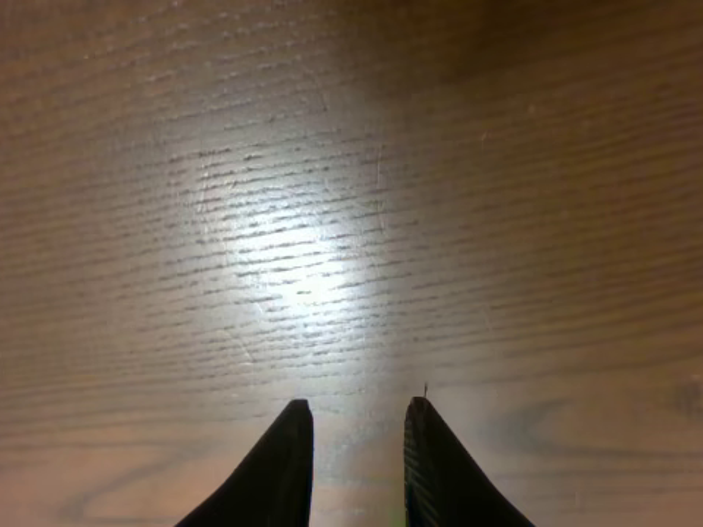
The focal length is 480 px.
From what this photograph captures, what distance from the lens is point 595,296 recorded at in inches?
6.95

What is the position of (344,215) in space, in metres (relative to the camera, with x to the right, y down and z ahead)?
(-0.002, -0.016, 0.160)

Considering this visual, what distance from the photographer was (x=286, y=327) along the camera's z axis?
18.5cm

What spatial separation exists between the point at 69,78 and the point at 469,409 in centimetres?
19.3

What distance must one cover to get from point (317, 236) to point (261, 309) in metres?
0.039

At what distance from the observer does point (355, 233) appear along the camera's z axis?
0.163 m

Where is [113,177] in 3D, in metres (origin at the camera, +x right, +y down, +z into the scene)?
(-0.076, -0.027, 0.153)

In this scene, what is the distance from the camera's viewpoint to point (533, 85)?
13.7cm

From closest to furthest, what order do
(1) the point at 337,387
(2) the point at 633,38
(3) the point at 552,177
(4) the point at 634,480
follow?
(2) the point at 633,38 < (3) the point at 552,177 < (1) the point at 337,387 < (4) the point at 634,480

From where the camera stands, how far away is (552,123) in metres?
0.142

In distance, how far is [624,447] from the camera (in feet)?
0.736

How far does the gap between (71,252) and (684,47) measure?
0.204 metres

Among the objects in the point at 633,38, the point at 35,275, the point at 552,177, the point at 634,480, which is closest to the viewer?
the point at 633,38

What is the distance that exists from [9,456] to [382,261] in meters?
0.207

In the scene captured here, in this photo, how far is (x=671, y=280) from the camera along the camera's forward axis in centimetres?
17.2

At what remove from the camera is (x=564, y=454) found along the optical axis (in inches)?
8.95

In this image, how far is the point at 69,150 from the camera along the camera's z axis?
14.8 cm

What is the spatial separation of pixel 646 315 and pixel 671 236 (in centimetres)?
3.5

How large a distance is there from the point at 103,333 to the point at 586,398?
204mm

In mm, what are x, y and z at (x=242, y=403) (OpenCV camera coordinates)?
(-47, 61, 209)

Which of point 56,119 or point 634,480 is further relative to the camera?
point 634,480

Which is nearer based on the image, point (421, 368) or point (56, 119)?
point (56, 119)

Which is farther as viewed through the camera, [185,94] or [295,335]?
[295,335]
